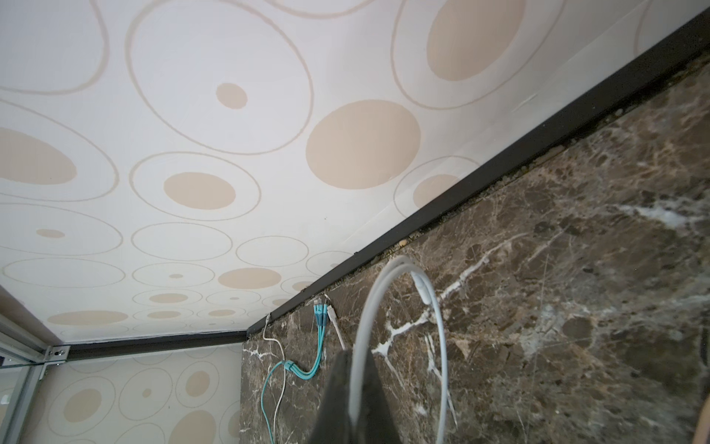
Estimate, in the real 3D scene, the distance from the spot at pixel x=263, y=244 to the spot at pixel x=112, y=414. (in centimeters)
63.4 cm.
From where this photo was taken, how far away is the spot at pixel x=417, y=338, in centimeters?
26.0 cm.
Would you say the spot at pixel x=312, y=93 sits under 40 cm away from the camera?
Yes.
